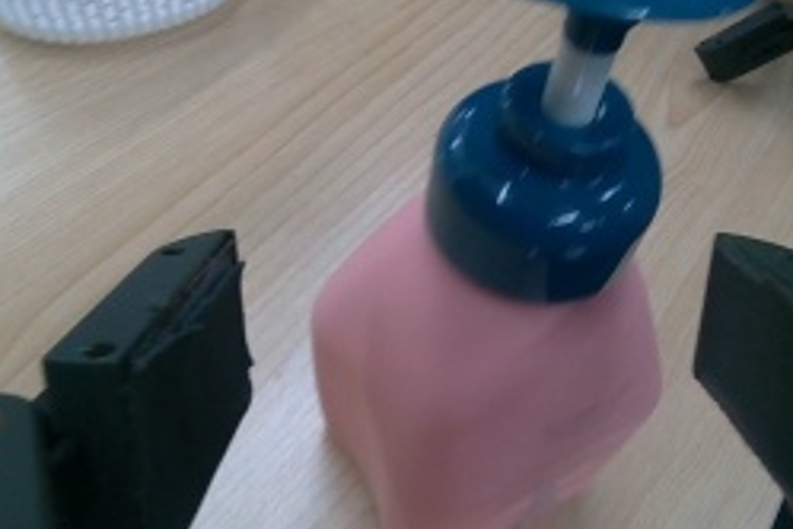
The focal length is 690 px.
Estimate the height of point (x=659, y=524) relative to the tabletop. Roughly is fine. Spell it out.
Zero centimetres.
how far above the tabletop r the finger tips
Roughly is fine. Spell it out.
Twelve centimetres.
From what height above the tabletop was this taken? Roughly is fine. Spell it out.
Twenty-one centimetres.
